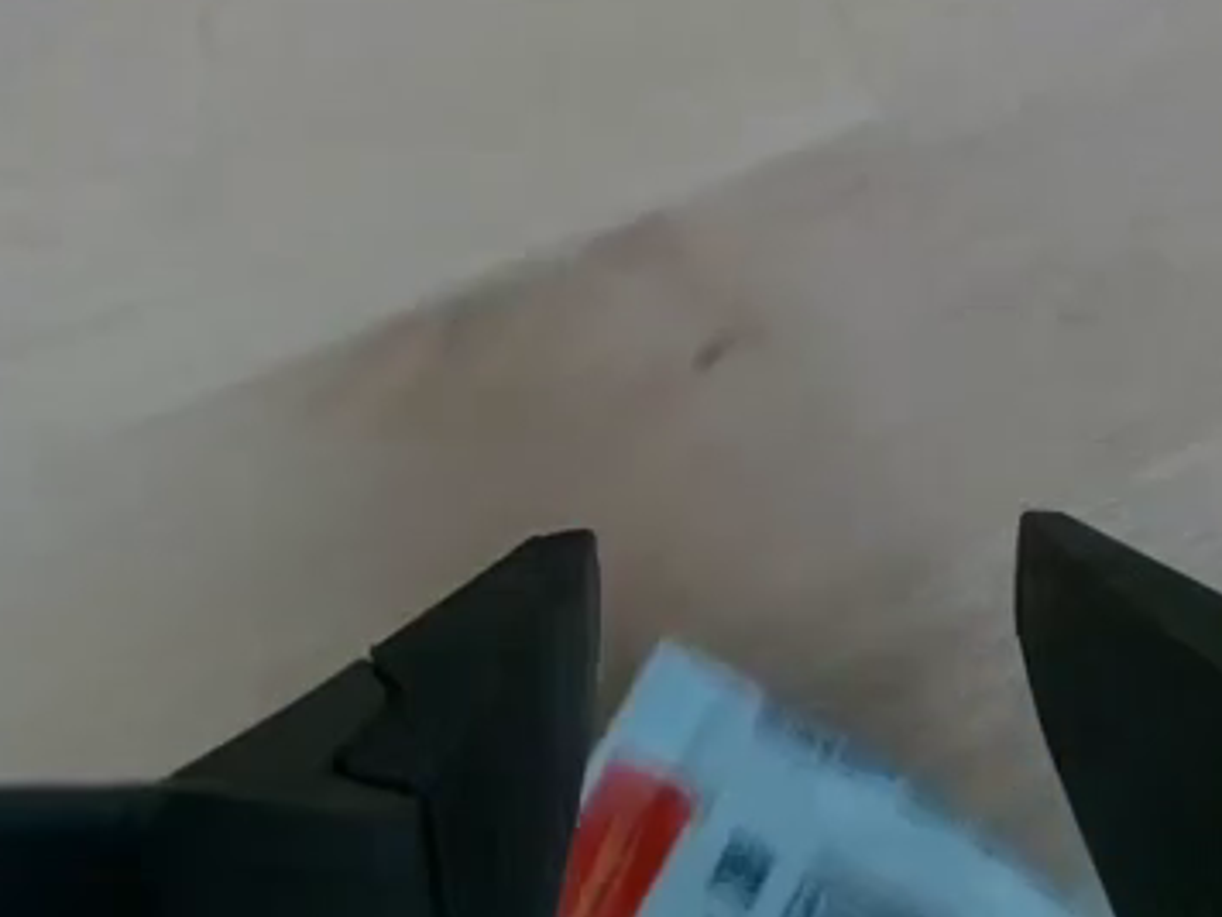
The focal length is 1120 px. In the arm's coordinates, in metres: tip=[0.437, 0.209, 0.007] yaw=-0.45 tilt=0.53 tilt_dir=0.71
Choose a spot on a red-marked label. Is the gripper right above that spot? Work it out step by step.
Red-marked label: pixel (760, 836)
Spot straight below the gripper: (782, 549)
Error right in the image ~ -0.004 m
Error up in the image ~ -0.027 m
Image right, in the arm's axes = (cos(yaw), sin(yaw)) = (cos(-0.45), sin(-0.45)) = (0.900, -0.435)
Image up, in the arm's axes = (-sin(yaw), cos(yaw)) = (0.435, 0.900)
Move = error right * image right + error up * image up = -0.004 * (0.900, -0.435) + (-0.027) * (0.435, 0.900) = (-0.015, -0.023) m
Goal = tip + move = (0.437, 0.209) + (-0.015, -0.023) = (0.422, 0.186) m
Length of the move = sqrt((-0.015)**2 + (-0.023)**2) = 0.027 m
Lined up (within 0.02 m)? 0.027 >= 0.02, so no
